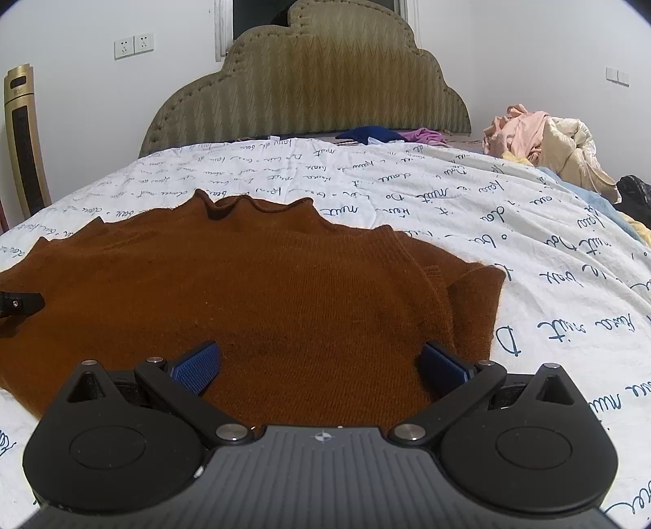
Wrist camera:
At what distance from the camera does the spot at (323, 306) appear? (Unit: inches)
The camera is 6.7 in from the spot at (323, 306).
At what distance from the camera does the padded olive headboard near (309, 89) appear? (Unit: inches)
The camera is 47.8 in from the padded olive headboard near (309, 89).
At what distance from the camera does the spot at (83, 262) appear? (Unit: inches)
The camera is 8.4 in from the spot at (83, 262).
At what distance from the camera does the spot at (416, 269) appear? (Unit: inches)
The camera is 7.7 in from the spot at (416, 269).
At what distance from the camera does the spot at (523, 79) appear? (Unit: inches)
The camera is 54.4 in from the spot at (523, 79).
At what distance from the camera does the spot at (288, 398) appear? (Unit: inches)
The camera is 4.8 in from the spot at (288, 398).
